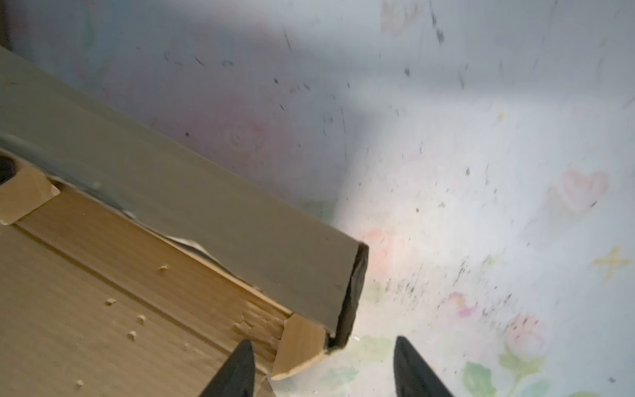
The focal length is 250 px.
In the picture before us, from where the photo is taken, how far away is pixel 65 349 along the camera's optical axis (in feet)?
0.655

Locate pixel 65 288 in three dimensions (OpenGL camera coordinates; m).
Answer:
(-0.218, -0.073, -0.217)

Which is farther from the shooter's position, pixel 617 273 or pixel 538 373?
pixel 538 373

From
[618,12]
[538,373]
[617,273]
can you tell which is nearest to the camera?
[618,12]

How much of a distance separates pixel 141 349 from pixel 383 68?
299mm

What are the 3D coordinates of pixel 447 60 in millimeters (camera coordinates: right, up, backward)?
(102, 100, -198)

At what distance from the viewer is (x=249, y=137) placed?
22.8 centimetres

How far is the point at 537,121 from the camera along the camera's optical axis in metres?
0.197

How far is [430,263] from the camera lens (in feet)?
0.741

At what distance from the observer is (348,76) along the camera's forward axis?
209mm

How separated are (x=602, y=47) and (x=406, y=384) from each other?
0.262 m

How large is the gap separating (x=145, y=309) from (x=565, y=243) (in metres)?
0.369

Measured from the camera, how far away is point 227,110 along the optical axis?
22.7cm

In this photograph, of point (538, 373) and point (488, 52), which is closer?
point (488, 52)

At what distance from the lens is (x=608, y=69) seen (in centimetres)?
18.5

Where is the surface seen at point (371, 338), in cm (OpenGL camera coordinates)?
(5.5, -13.1, -24.6)

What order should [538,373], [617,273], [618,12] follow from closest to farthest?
[618,12]
[617,273]
[538,373]

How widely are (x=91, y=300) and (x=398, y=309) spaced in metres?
0.277

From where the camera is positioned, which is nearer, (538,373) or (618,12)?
(618,12)

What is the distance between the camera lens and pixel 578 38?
18.5 centimetres

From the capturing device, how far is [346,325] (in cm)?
10.6

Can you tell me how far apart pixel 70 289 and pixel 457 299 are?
1.132 ft

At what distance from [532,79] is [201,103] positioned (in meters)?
0.271
